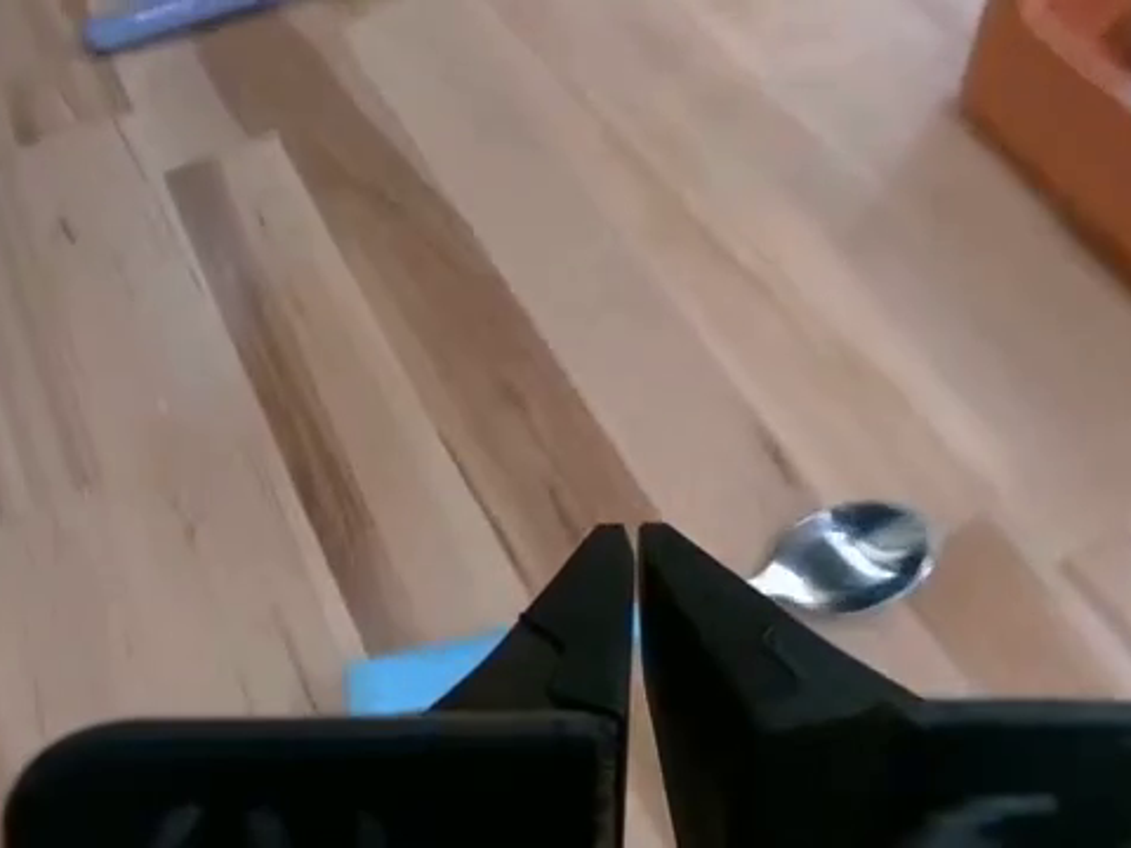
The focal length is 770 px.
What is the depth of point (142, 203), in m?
0.27
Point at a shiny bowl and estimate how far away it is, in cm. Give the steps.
Position in the image: (856, 554)
Opposite edges: (771, 557), (934, 557)
Apparent size = 934 − 771 = 163 px
Real size ≈ 4.4 cm
Depth = focal length × real size / apparent size = 770 × 4.4 / 163 = 20.8 cm
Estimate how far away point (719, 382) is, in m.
0.24
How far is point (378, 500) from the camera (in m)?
0.22
